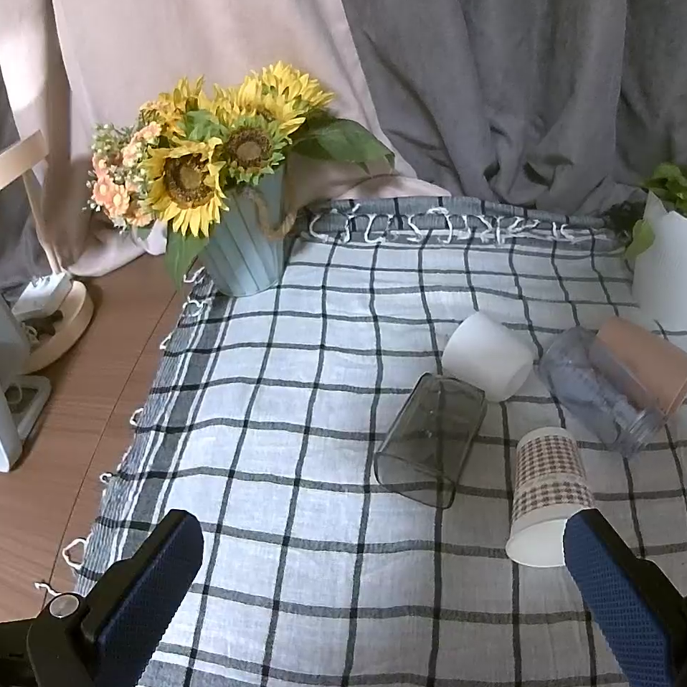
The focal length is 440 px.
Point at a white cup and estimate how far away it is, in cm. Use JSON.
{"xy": [490, 355], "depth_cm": 37.4}
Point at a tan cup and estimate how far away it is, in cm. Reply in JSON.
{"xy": [650, 361], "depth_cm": 35.6}
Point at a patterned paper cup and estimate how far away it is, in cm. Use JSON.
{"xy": [550, 497], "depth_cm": 27.6}
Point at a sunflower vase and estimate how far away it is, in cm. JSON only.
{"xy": [245, 246], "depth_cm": 47.0}
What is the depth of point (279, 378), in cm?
43.6
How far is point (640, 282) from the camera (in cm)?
48.4
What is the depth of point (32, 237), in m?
0.58
